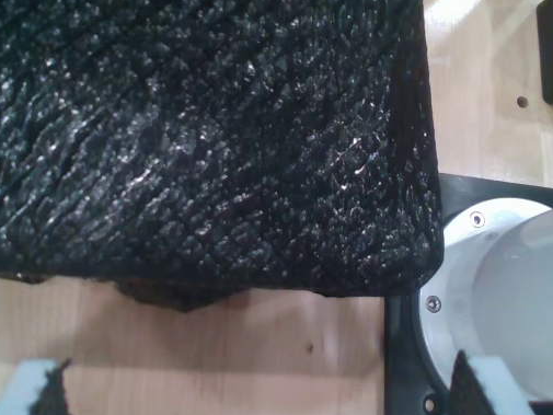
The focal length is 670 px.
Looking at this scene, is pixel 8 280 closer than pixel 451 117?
Yes

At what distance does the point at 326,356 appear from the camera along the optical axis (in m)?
0.333

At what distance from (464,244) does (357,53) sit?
0.440 feet

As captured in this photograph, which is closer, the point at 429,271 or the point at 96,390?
the point at 429,271

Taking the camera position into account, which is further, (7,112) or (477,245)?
(477,245)

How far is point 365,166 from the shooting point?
0.248 metres

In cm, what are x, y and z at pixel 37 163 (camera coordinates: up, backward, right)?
(1.4, -21.2, -7.5)

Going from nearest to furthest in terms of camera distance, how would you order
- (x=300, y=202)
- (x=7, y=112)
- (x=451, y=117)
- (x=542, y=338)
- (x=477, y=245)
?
(x=7, y=112)
(x=300, y=202)
(x=542, y=338)
(x=477, y=245)
(x=451, y=117)

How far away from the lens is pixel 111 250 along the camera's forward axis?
0.215m

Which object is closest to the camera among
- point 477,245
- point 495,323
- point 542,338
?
point 542,338

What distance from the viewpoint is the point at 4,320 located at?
29.3 cm

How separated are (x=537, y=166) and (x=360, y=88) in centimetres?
18.2

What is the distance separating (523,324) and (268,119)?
0.143 metres

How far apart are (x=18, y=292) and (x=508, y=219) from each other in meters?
0.247

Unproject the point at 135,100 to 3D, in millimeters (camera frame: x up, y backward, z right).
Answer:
(36, -226, -48)

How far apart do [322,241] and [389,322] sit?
124 millimetres

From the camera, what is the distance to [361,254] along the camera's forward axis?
24.1 cm

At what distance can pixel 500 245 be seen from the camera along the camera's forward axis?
321mm

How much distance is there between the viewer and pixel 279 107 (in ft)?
0.794

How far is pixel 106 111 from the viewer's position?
222 mm

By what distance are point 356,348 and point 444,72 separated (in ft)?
0.548

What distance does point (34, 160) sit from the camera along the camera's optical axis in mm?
212

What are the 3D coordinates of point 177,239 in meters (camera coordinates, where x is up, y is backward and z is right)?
(-0.010, -0.220, -0.032)
